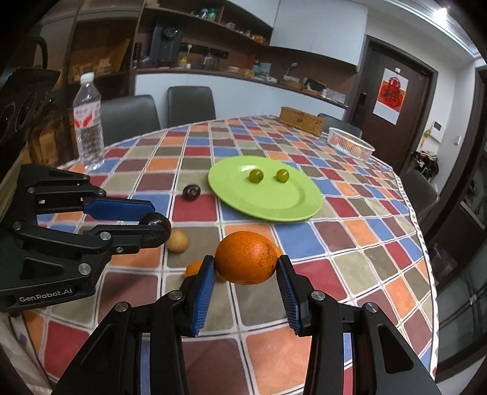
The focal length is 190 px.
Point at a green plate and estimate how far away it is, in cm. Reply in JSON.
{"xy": [296, 199], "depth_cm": 34.6}
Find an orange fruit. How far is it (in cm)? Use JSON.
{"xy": [246, 258], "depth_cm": 10.4}
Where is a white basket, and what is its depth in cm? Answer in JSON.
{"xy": [344, 142], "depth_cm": 74.7}
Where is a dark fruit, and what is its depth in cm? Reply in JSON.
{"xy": [191, 191], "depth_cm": 28.6}
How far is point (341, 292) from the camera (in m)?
0.206
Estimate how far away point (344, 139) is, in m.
0.710
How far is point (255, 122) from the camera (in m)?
0.854
